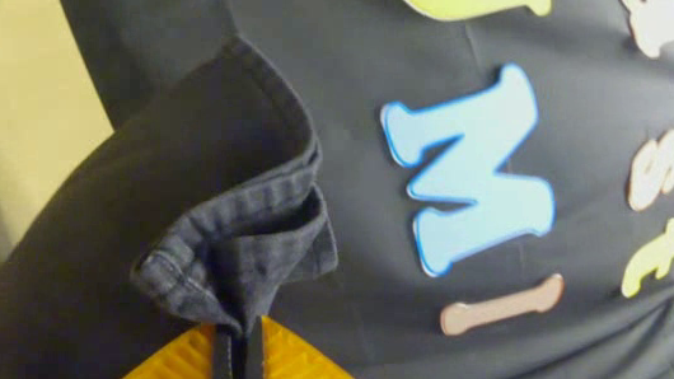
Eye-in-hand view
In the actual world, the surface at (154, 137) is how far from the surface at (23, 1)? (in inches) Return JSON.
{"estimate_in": 20.0}
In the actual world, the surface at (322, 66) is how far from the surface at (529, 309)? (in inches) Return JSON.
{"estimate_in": 33.7}
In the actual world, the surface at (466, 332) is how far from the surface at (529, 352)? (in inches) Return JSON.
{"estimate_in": 11.6}
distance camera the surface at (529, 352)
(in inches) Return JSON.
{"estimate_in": 40.4}
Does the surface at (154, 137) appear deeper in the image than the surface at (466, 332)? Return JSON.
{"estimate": false}
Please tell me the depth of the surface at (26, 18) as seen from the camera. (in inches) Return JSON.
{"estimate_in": 15.4}
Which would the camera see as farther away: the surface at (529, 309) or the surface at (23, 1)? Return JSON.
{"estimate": "surface at (529, 309)"}
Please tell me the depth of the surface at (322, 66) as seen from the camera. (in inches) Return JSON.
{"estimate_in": 26.0}
